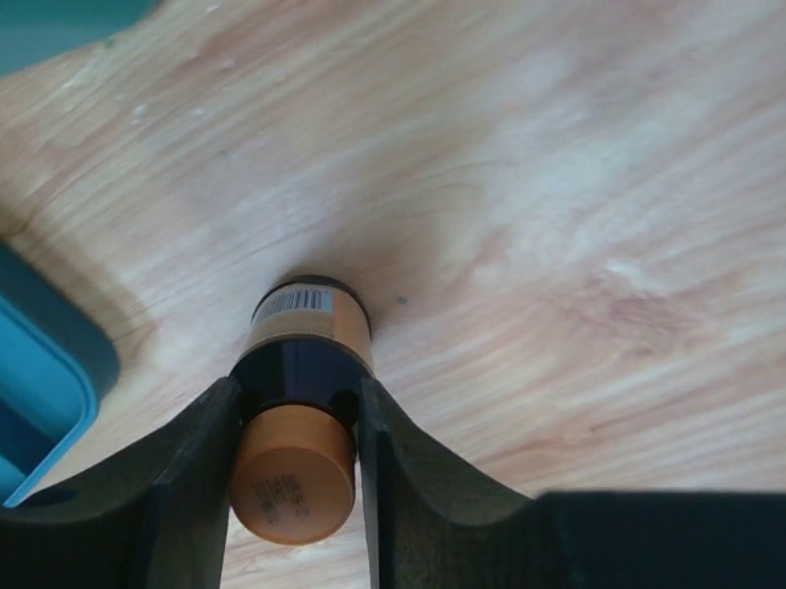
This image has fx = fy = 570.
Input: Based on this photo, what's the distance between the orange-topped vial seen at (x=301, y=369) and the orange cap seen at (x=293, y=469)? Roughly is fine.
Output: 1 inch.
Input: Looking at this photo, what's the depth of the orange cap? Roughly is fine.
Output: 5 inches.
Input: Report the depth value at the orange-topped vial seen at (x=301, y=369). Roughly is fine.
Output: 6 inches.
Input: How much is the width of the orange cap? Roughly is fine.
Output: 1 inch.
